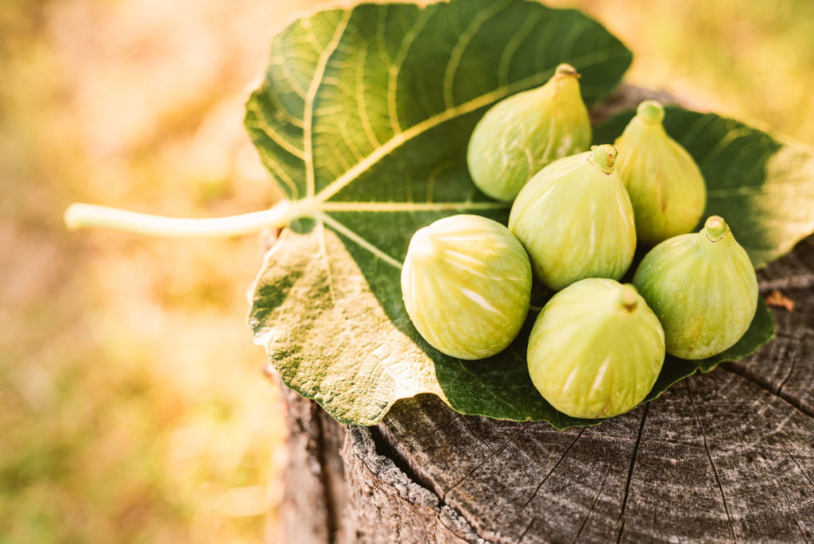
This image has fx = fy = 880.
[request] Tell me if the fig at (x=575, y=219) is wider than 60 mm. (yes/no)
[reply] No.
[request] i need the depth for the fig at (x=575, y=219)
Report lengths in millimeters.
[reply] 279
